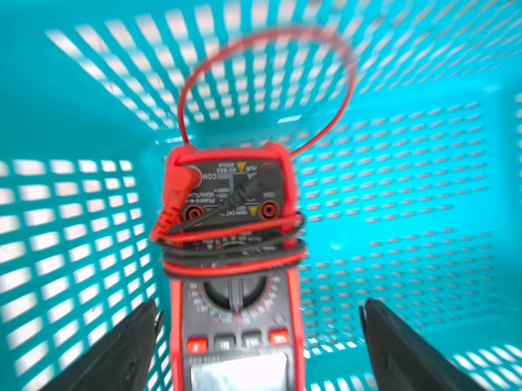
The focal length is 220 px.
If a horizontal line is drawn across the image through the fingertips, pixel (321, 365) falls below it.
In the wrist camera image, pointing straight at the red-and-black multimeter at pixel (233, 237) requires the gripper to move up.
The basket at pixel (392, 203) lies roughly 14 centimeters from the fingertips.
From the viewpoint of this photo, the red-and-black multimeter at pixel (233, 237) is 11 centimeters away.
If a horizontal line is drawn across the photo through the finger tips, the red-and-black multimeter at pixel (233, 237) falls above it.
